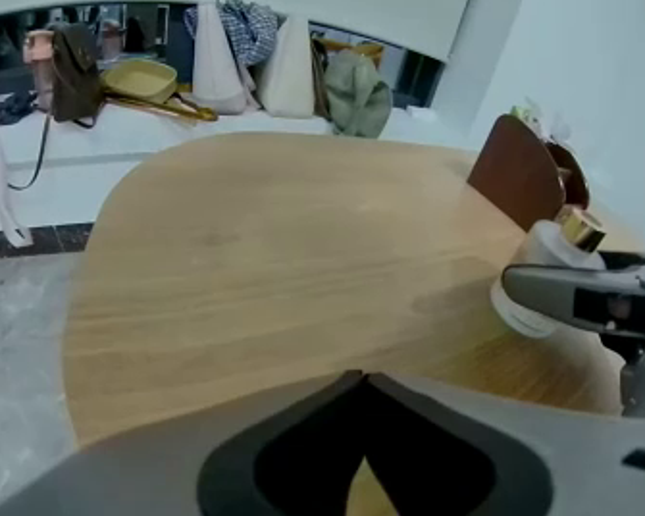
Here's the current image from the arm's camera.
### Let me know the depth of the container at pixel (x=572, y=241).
I'd say 6.3 inches.

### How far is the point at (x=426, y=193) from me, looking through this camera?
It's roughly 13.8 inches from the lens.

